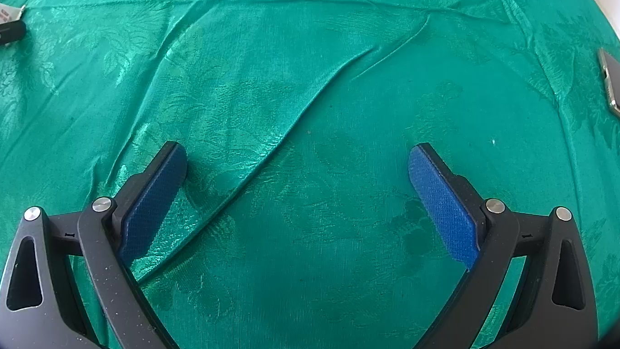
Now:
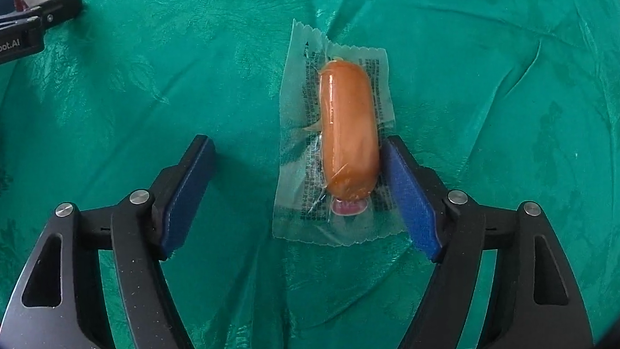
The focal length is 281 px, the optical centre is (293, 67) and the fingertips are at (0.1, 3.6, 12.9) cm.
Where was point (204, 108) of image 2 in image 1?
[76, 98]
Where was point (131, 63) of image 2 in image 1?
[44, 68]
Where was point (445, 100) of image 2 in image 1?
[268, 81]
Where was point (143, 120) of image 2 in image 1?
[42, 108]
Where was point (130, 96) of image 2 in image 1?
[38, 92]
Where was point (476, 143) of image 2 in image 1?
[299, 124]
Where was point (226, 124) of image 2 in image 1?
[85, 108]
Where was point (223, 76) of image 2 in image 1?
[93, 73]
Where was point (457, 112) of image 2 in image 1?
[281, 92]
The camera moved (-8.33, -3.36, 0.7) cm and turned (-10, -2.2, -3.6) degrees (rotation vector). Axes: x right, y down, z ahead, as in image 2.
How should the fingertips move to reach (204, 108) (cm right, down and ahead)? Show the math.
Same point in image 1: (76, 98)
Lens distortion: too large to triangulate
Depth by eye ≈ 13.0 cm
Right of the camera ≈ -4.3 cm
Down from the camera ≈ 2.0 cm
From the fingertips = (right, down, depth) − fingertips = (-4.3, 2.0, 13.0) − (0.1, 3.6, 12.9) = (-4.4, -1.6, 0.1) cm
Between the fingers? maybe
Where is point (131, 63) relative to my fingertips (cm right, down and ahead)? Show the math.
Same point in image 1: (44, 68)
Lens distortion: too large to triangulate
Depth by eye ≈ 14.3 cm
Right of the camera ≈ -9.4 cm
Down from the camera ≈ -0.2 cm
From the fingertips = (right, down, depth) − fingertips = (-9.4, -0.2, 14.3) − (0.1, 3.6, 12.9) = (-9.5, -3.8, 1.4) cm
Between the fingers? no
